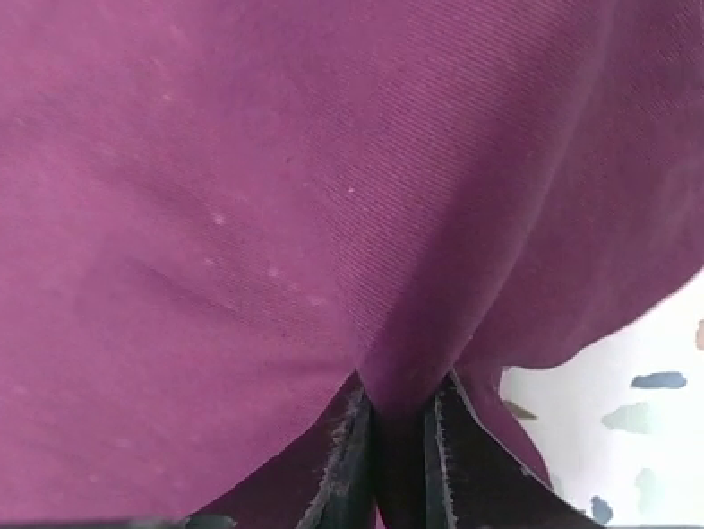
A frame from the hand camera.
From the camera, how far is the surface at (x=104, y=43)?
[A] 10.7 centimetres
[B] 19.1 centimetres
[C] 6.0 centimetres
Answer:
B
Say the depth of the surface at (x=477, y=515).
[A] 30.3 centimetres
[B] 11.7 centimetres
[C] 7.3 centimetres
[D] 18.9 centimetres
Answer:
C
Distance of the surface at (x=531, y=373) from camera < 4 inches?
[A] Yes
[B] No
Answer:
B
